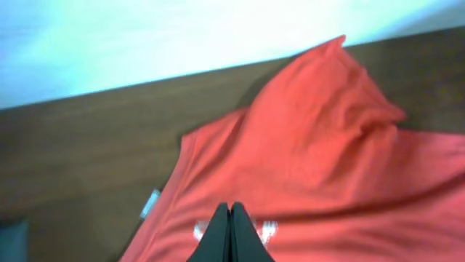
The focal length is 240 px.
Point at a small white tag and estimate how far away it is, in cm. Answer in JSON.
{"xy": [150, 203], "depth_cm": 32.4}
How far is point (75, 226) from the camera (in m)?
0.307
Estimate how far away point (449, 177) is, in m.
0.367
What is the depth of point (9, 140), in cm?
33.7
